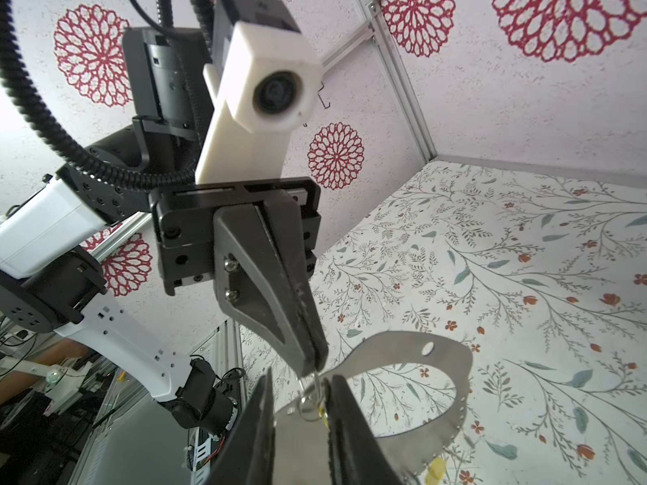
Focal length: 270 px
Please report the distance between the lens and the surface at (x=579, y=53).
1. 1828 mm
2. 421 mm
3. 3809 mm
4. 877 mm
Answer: 2
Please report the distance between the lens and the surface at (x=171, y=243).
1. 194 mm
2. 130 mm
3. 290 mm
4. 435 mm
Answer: 2
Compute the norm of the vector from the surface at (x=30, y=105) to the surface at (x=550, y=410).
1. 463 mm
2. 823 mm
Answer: 1
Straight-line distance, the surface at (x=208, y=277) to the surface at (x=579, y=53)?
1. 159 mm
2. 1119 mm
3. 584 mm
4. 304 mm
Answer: 3
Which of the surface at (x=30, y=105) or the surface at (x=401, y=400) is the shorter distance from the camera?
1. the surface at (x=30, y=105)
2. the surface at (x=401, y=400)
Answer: 1
